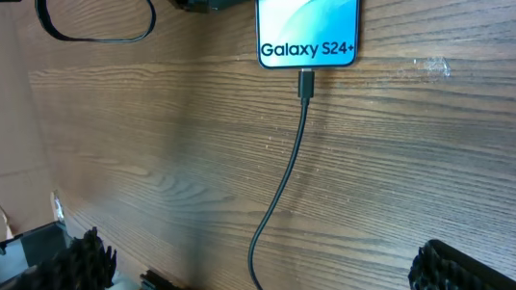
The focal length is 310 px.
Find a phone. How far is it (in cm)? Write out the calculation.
Position in the image: (306, 12)
Opposite edges: (257, 20), (359, 17)
Size in pixels = sqrt((359 - 257)^2 + (20 - 17)^2) = 102 px
Physical size: about 7.7 cm
Distance from the camera = focal length * physical size / size in pixels = 310 * 7.7 / 102 = 23.4 cm
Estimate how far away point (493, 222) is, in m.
0.219
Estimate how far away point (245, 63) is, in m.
0.320
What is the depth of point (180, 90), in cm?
39.3
